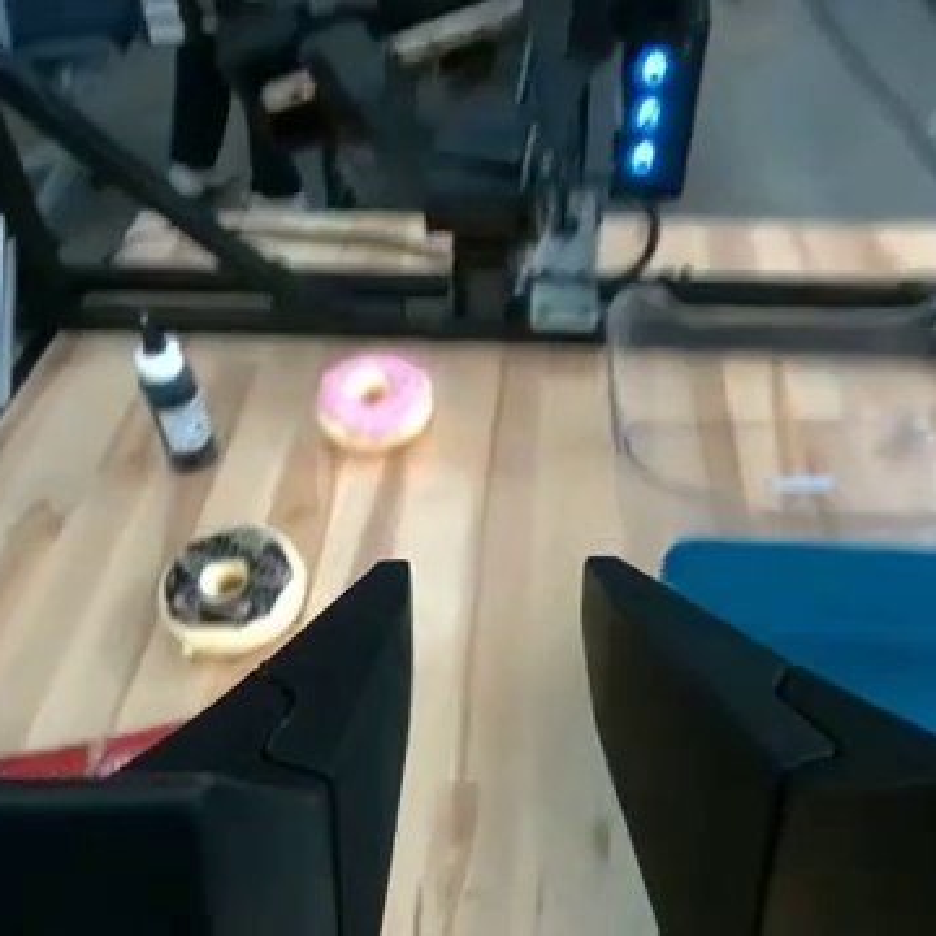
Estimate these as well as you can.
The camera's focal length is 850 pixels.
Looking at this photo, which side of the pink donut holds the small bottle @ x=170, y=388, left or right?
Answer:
left
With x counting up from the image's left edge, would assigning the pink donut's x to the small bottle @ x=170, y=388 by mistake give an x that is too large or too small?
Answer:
too large
